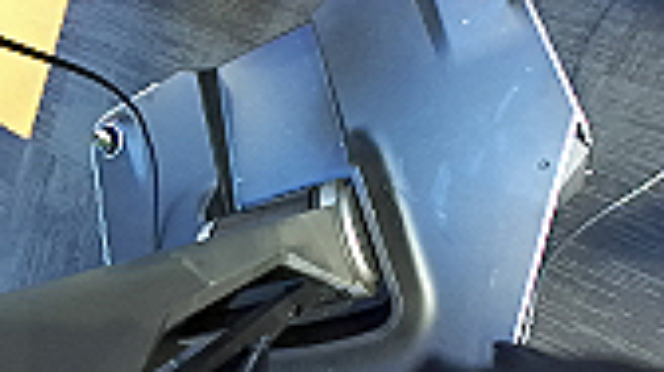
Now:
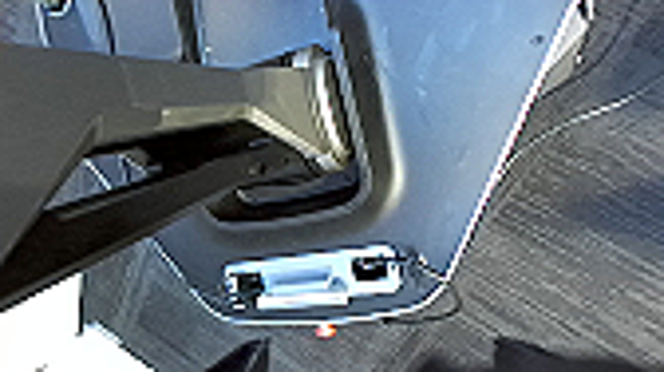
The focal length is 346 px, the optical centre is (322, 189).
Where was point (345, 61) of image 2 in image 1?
[367, 190]
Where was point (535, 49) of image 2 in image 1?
[543, 172]
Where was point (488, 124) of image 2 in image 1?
[511, 243]
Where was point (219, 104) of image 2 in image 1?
[260, 262]
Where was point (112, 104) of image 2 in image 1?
[176, 295]
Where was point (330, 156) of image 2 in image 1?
[359, 284]
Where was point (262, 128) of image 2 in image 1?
[297, 270]
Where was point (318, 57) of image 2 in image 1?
[342, 191]
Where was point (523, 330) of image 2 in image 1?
out of view
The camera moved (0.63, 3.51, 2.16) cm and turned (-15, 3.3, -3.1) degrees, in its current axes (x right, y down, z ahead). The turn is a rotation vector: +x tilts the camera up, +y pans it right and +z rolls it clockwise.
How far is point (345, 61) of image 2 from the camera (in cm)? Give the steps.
In image 1: (367, 190)
Lens distortion: small
Corrected for the turn = (367, 190) rotated by (15, -3.3, 3.1) degrees = (350, 100)
Disparity in y = 100 - 61 = 39 px
Pixels from centre = 100 - 189 = -89 px
Depth = (focal length * move down - pixels from centre * move ahead) / disparity = (346 * 3.51 - (-89) * 2.16) / 39 = (1214.46 - (-192.24)) / 39 = 1406.7 / 39 = 36.1 cm
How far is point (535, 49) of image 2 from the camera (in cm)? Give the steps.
In image 1: (543, 172)
Lens distortion: small
Corrected for the turn = (543, 172) rotated by (15, -3.3, 3.1) degrees = (528, 92)
Disparity in y = 92 - 49 = 43 px
Pixels from centre = 92 - 189 = -97 px
Depth = (focal length * move down - pixels from centre * move ahead) / disparity = (346 * 3.51 - (-97) * 2.16) / 43 = (1214.46 - (-209.52)) / 43 = 1423.98 / 43 = 33.1 cm
